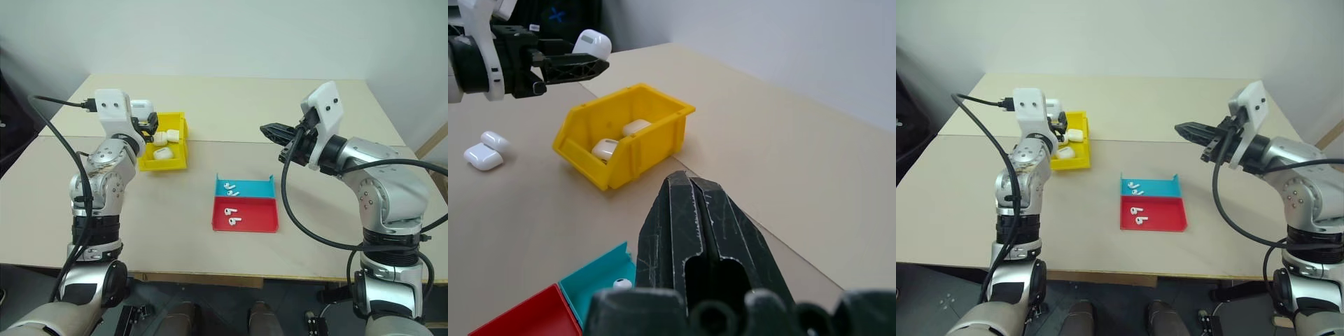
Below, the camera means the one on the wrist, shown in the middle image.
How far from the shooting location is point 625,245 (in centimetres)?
27.5

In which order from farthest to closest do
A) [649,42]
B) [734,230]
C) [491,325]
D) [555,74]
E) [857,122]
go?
[649,42], [857,122], [555,74], [491,325], [734,230]

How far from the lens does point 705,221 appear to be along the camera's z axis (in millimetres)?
67

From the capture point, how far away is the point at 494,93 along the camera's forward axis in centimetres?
25.4

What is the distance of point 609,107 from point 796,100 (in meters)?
0.447

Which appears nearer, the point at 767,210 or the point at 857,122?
the point at 767,210

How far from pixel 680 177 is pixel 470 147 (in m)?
0.475

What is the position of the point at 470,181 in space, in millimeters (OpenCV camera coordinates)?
(-270, 20, 372)

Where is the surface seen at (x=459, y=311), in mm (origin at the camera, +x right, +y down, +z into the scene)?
(-187, 128, 243)

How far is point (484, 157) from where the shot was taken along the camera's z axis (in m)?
0.378

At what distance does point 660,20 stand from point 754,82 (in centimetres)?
41.2

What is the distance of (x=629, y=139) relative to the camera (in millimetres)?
340

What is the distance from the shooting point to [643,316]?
1.74 inches

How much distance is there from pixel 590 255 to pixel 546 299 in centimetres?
6.5

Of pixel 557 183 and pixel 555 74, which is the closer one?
pixel 555 74

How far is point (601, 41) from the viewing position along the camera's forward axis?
309mm

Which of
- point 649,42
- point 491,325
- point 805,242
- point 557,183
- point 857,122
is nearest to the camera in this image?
point 491,325

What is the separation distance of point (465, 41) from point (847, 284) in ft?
1.414

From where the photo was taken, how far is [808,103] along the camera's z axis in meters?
0.634

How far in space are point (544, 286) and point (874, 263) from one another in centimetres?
35.1

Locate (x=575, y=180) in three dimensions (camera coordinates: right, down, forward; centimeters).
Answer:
(-13.0, 1.8, 38.3)

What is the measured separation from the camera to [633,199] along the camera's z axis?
1.182ft

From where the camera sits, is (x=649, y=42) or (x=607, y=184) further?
(x=649, y=42)
